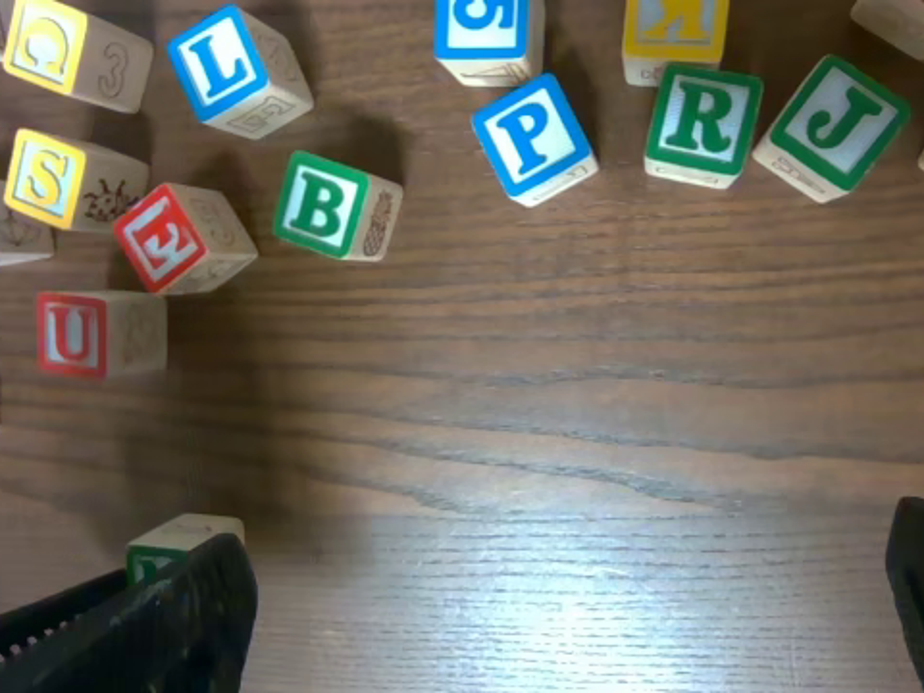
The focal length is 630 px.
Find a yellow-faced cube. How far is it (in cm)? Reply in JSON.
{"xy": [76, 183], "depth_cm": 22.4}
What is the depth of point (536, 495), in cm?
24.1
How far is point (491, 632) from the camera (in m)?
0.250
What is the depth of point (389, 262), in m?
0.240
